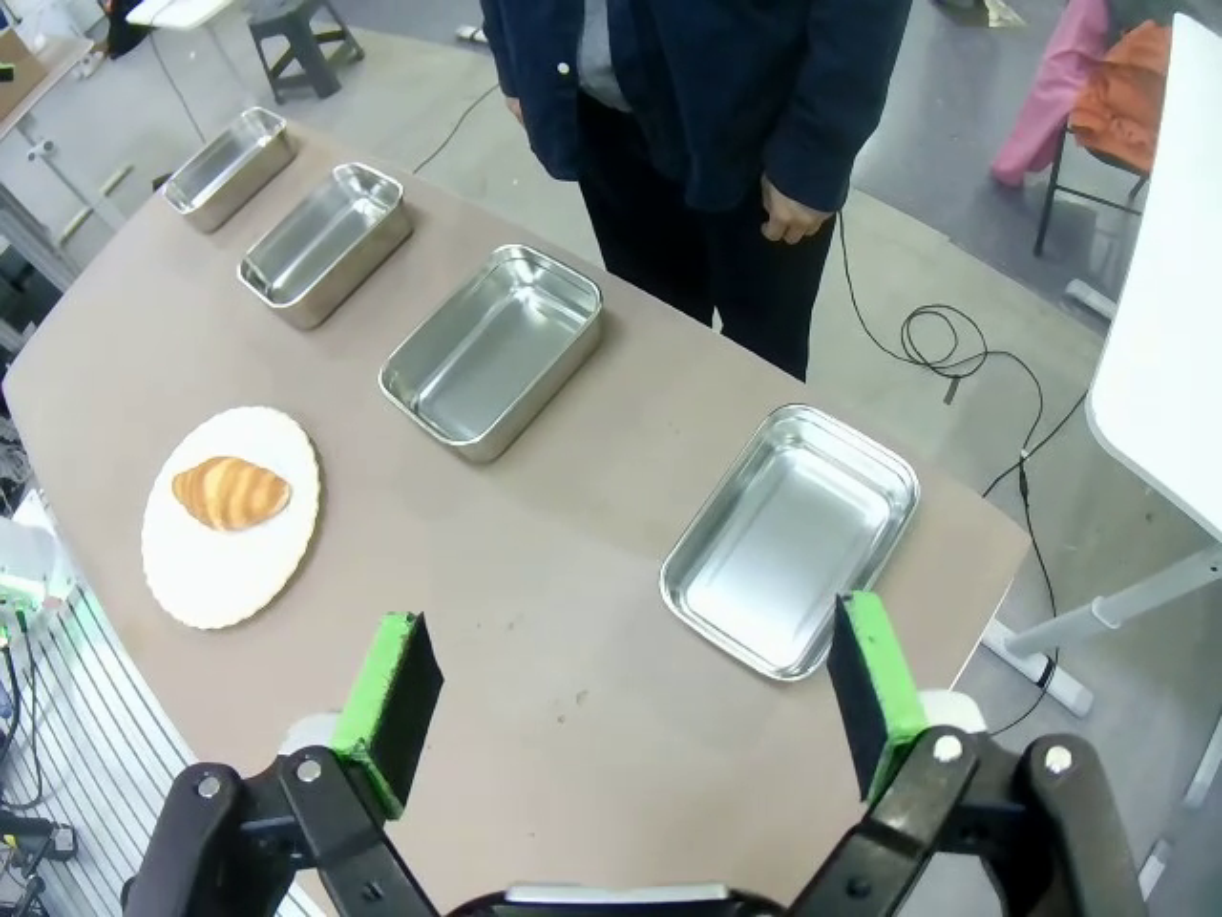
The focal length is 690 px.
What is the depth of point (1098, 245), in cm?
160.1
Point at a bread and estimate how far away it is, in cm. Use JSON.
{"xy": [226, 491], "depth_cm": 56.5}
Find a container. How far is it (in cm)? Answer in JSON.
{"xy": [308, 239], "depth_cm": 70.6}
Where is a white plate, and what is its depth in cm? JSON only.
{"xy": [210, 577], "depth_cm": 57.0}
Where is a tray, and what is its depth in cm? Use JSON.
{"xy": [799, 526], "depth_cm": 52.2}
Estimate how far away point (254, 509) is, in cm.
56.5
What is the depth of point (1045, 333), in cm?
152.0
